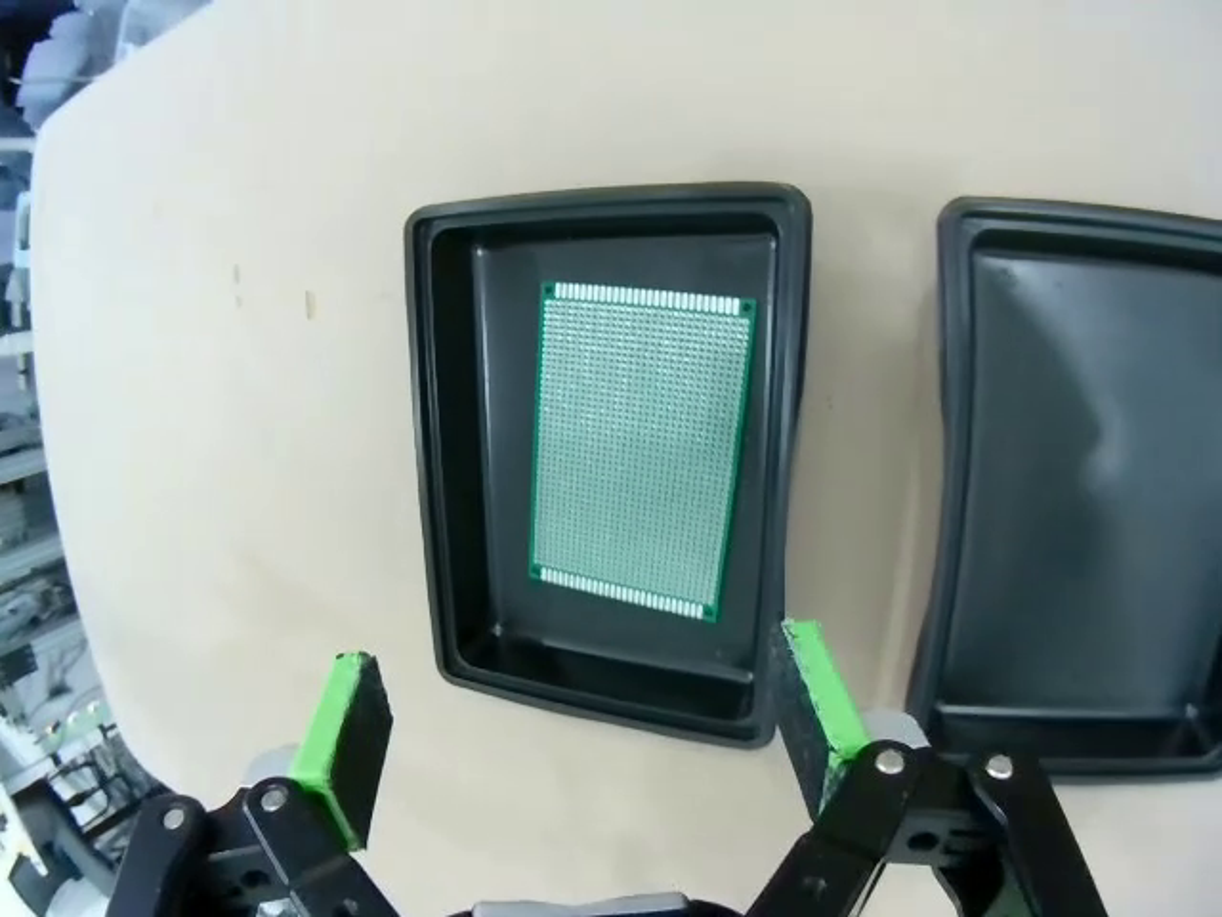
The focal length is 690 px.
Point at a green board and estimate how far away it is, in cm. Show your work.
Location: (642, 367)
Endpoints: (617, 599), (650, 291)
Size in pixels = √((650 - 617)² + (599 - 291)²) = 310 px
Physical size ≈ 11.7 cm
Distance from the camera = focal length × physical size / size in pixels = 690 × 11.7 / 310 = 26.0 cm
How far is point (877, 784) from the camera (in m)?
0.088
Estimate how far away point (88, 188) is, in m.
0.348
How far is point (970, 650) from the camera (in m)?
0.219
